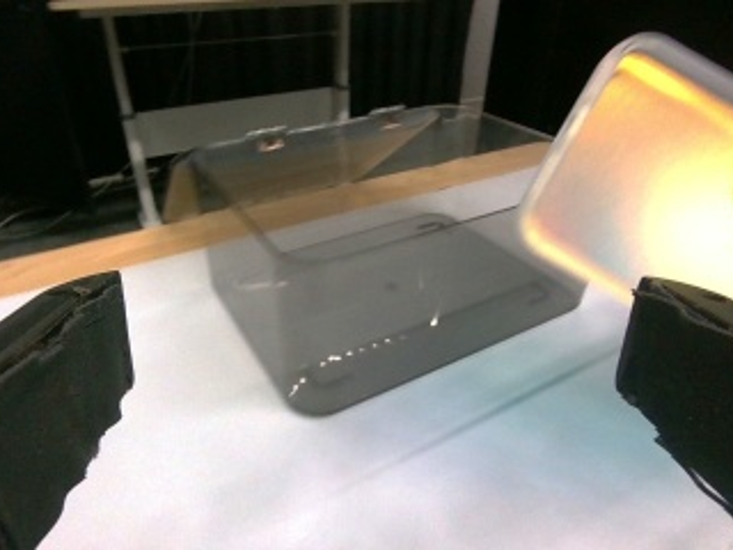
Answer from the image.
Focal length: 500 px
### Estimate how far from the lens the spot at pixel (715,436) is. Measure in millimeters. No need to be exact.
78 mm

### From where the camera stands, is the spot at pixel (308,406) or the spot at pixel (26,468) closer?
The spot at pixel (26,468)

### Camera distance of the spot at pixel (101,457)? Measure in millimeters. No need to be exact.
231 mm

### camera to the spot at pixel (578,491) distance pls
Measure in millimeters. No need to be exact.
235 mm

### What's nearer the camera in this picture, the spot at pixel (608,221) or the spot at pixel (690,521)?
The spot at pixel (608,221)

